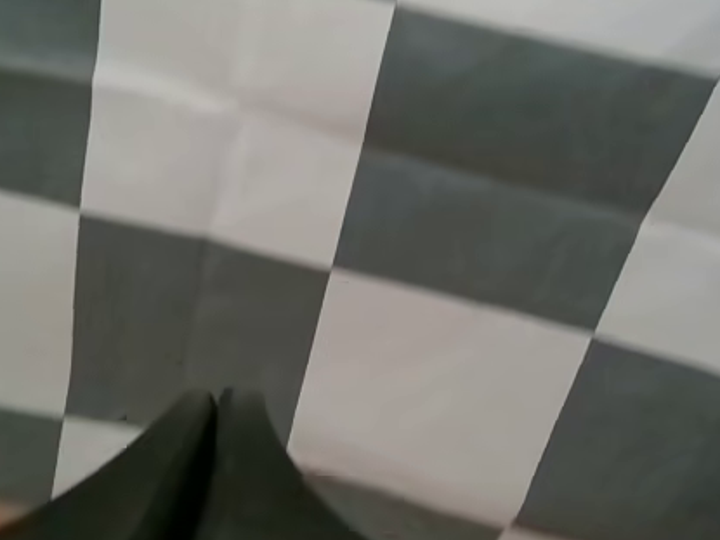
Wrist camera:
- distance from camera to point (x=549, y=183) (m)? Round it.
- About 0.37 metres.
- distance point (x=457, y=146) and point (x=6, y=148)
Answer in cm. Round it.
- It comes to 26 centimetres.
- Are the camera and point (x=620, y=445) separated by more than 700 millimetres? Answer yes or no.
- No.
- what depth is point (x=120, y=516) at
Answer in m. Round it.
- 0.07 metres, roughly.
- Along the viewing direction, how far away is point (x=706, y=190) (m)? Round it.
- Around 0.36 metres.
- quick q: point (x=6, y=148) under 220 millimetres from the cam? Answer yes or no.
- No.
